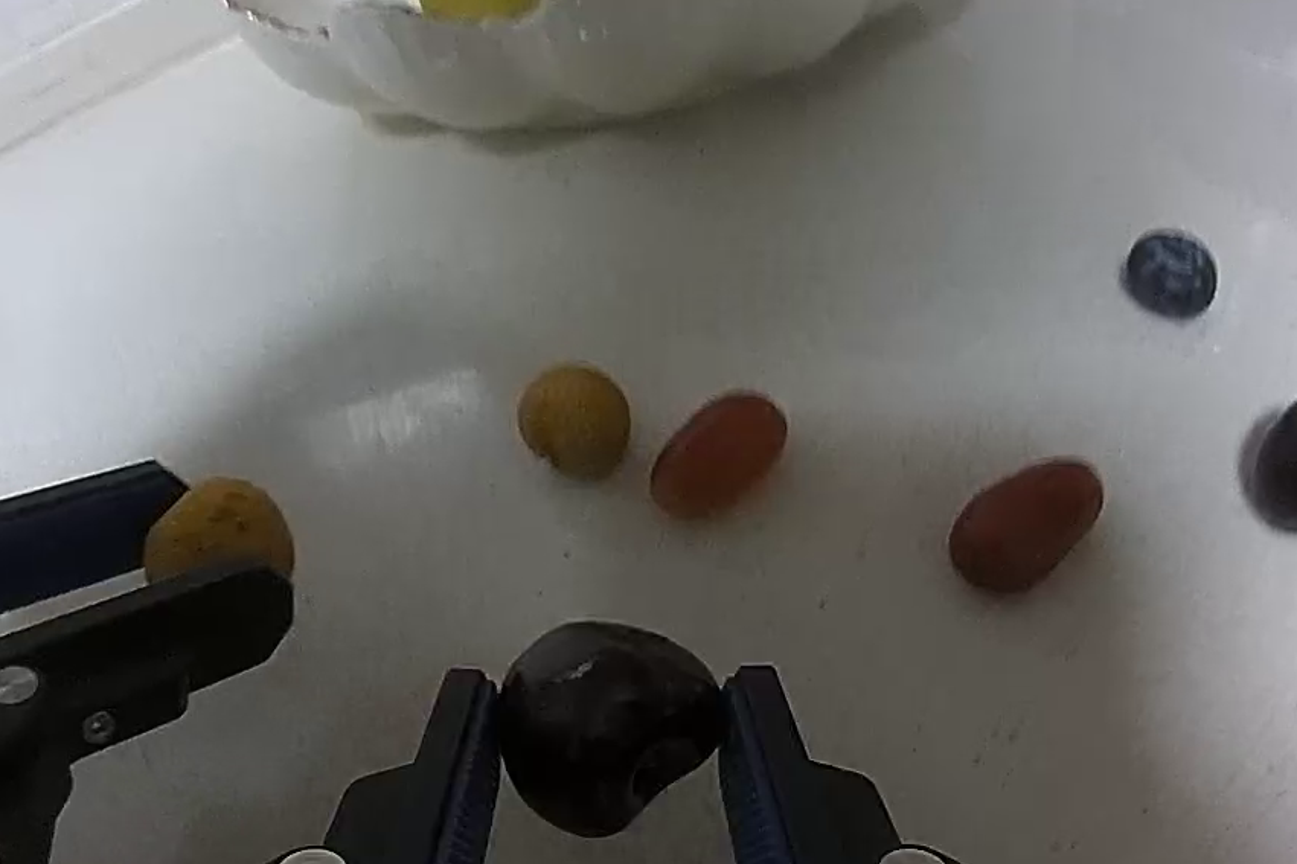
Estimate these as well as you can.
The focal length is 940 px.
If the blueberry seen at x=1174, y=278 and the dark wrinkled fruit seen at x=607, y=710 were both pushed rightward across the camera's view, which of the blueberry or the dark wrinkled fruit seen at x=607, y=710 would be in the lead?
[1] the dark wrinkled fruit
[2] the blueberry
[2] the blueberry
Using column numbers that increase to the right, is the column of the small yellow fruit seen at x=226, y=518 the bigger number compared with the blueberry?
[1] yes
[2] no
[2] no
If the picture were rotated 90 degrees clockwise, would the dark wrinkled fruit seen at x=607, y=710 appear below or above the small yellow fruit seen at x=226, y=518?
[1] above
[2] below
[2] below
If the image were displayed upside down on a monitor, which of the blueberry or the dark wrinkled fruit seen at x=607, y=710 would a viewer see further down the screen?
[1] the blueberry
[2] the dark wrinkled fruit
[1] the blueberry
